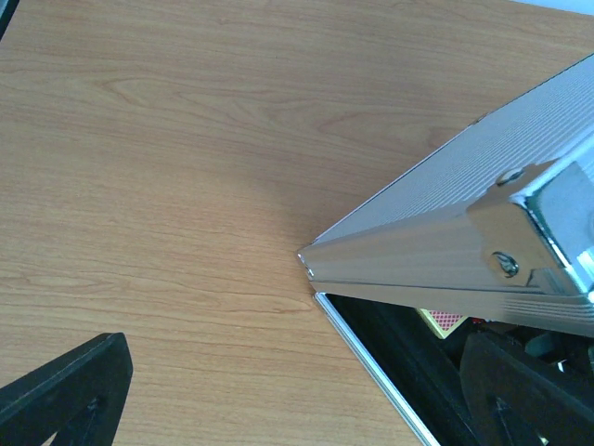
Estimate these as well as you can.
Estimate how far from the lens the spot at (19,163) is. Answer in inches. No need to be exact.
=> 12 in
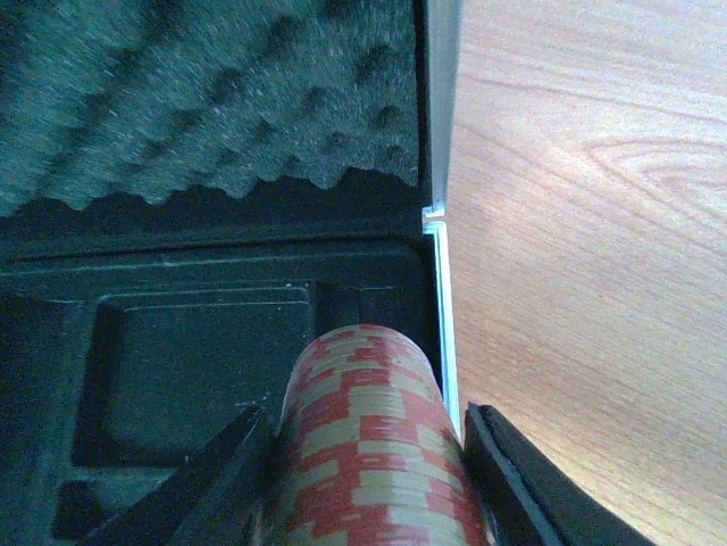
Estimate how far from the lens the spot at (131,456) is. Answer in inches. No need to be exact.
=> 7 in
